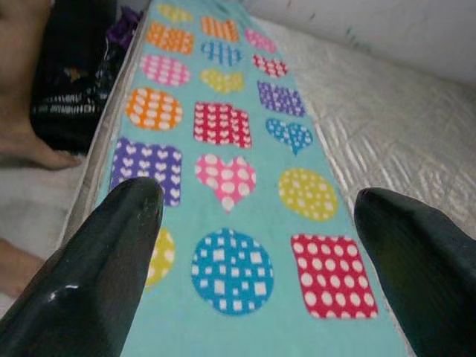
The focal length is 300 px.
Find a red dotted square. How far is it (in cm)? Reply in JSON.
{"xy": [336, 289], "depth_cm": 48.4}
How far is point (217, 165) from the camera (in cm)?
58.6
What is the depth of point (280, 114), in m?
0.783
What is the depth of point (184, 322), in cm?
37.9
